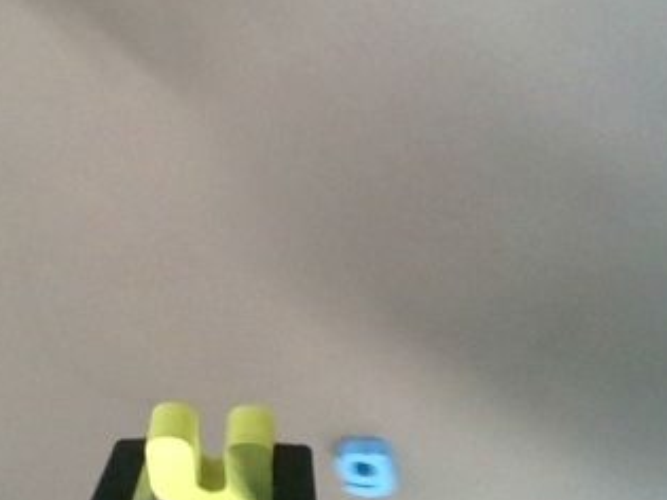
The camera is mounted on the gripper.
1. camera to the point at (420,58) distance pls
(Unit: centimeters)
24.7
2. At what distance from the camera does the small blue g-like letter at (367,467) appear in centimeters?
38.2
3. Would you say the point at (433,365) is behind the point at (348,24), depth-wise, from the camera's view? (yes/no)
Yes
4. Not the pixel distance, the real one: how far is the point at (39,43) from the small blue g-like letter at (367,467) in centimeters?
23.5
5. Estimate how far from the lens the point at (39,43) is. (Unit: centimeters)
25.9
6. Which one is more in the foreground, the point at (642,484) or the point at (488,299)?
point at (488,299)
7. depth of the point at (553,9)
(Unit: centimeters)
23.3
